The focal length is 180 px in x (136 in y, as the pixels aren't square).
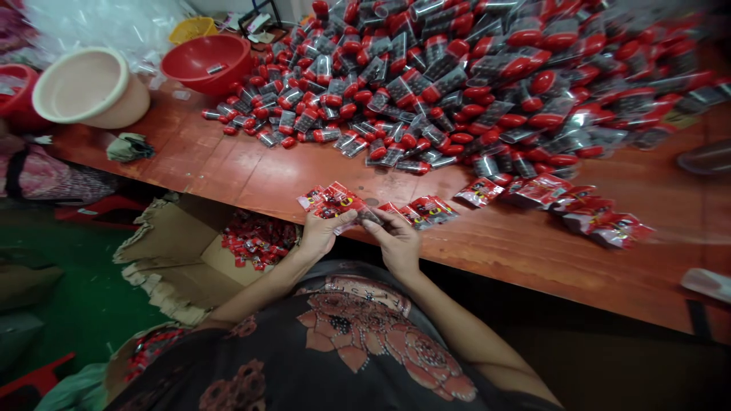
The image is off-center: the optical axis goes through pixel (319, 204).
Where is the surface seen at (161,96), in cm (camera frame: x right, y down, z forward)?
(-53.9, -48.8, 60.9)

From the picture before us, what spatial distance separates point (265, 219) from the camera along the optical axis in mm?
753

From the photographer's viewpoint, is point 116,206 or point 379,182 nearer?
point 379,182

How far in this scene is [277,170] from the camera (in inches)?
18.46

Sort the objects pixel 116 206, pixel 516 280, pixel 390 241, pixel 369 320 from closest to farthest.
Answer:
pixel 369 320 < pixel 390 241 < pixel 516 280 < pixel 116 206

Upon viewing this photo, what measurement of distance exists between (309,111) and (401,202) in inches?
14.38

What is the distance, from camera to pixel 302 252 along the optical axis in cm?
27.7

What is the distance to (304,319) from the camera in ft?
0.616

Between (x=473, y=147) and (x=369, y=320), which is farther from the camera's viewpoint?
(x=473, y=147)

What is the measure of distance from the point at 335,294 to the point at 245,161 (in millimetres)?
468

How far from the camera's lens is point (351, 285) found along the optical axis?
0.301 metres

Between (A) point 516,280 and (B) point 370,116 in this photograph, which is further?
(B) point 370,116

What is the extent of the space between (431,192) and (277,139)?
0.421 metres

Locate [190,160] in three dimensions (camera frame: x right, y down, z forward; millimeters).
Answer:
(-387, -179, 534)

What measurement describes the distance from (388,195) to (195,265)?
883 millimetres

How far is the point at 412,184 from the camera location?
0.398m

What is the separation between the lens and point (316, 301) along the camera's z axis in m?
0.226

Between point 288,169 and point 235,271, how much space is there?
681mm

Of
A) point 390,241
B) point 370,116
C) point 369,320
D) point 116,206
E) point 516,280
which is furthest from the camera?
point 116,206

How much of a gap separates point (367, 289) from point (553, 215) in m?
0.409

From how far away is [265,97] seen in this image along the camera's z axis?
1.631ft

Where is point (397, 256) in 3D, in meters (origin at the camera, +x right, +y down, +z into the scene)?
(0.111, 0.097, 0.257)

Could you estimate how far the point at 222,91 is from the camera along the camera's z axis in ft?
1.693
